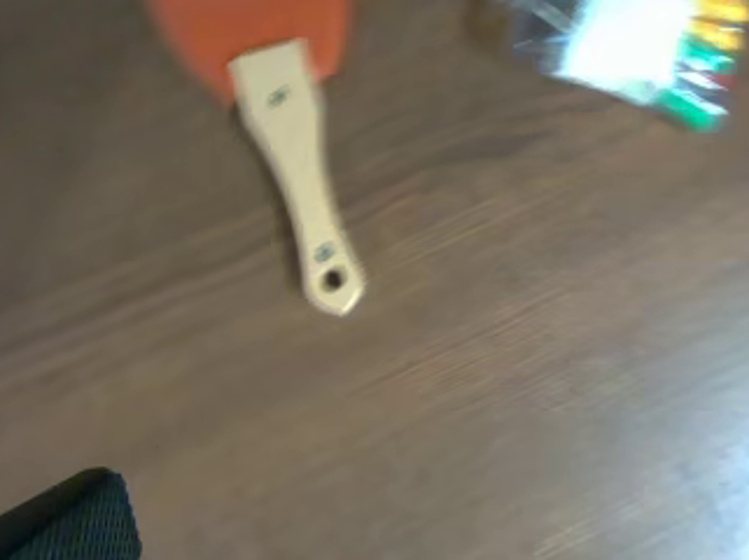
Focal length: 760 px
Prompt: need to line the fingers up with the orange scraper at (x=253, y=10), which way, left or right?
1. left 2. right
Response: 1. left

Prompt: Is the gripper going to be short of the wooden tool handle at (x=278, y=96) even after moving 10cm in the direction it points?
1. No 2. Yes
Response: 2. Yes

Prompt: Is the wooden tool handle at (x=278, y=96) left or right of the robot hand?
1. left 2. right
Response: 1. left

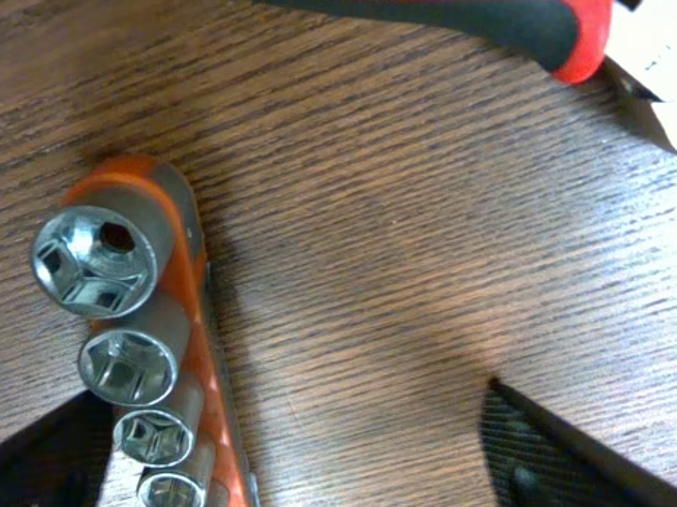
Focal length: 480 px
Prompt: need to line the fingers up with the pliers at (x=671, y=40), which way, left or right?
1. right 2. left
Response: 1. right

